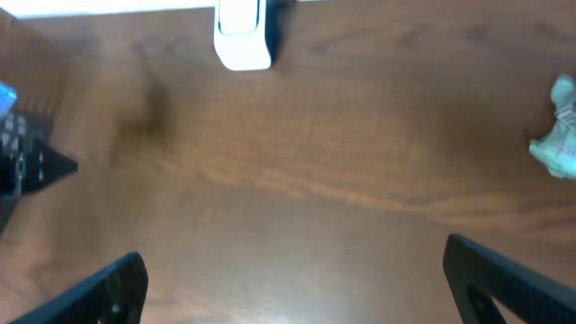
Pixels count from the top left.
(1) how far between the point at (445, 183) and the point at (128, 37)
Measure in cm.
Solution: 67.4 cm
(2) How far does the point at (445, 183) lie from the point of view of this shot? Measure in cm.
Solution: 36.4 cm
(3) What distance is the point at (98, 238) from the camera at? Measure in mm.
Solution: 496 mm
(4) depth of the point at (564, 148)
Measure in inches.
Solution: 12.2 in
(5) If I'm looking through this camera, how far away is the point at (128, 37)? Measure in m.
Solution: 0.632 m
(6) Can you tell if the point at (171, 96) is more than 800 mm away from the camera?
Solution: nope
